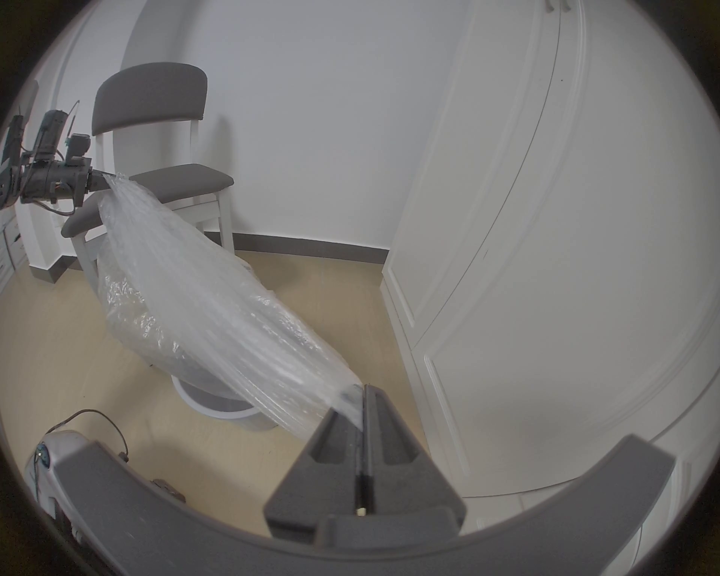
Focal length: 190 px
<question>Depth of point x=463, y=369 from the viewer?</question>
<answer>Approximately 0.345 meters</answer>
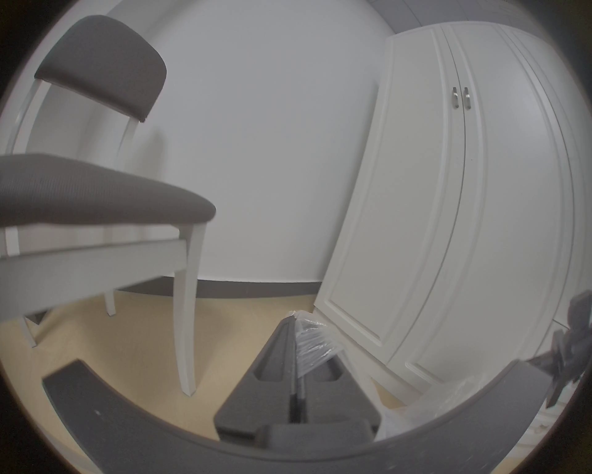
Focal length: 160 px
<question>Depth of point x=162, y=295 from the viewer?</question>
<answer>Approximately 0.507 meters</answer>
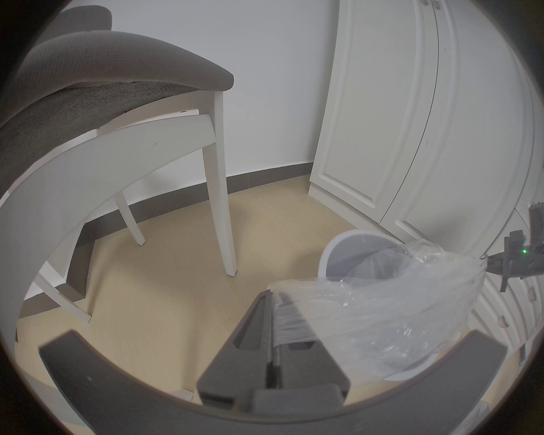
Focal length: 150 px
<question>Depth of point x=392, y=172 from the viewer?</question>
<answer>Approximately 0.409 meters</answer>
